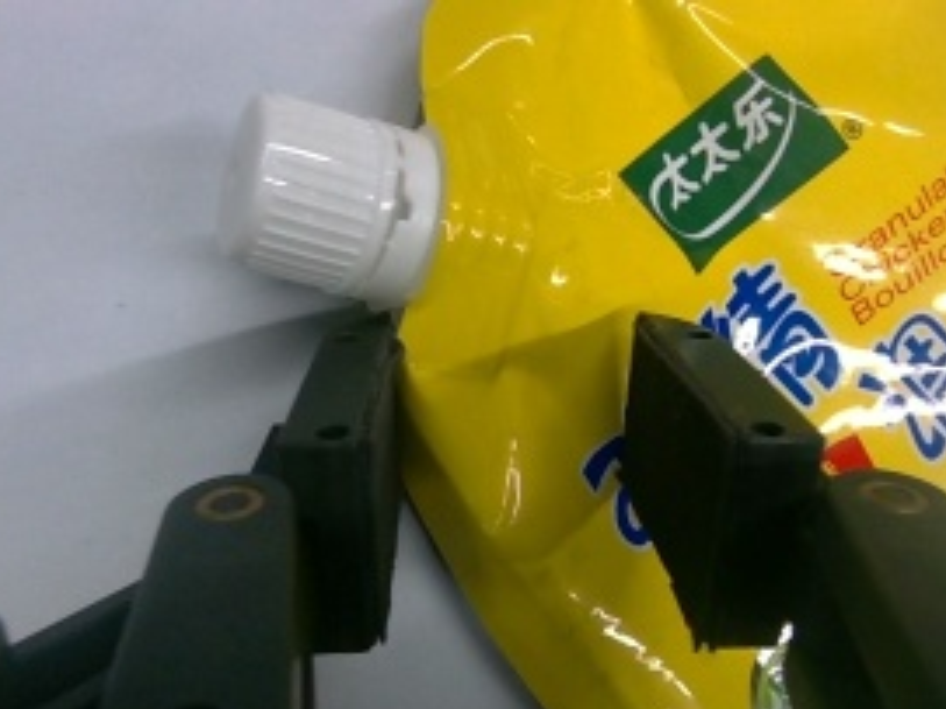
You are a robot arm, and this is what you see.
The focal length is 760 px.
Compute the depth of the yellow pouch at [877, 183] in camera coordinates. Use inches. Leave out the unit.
4.5

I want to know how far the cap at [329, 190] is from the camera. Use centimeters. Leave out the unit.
8.3

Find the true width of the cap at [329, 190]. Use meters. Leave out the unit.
0.024

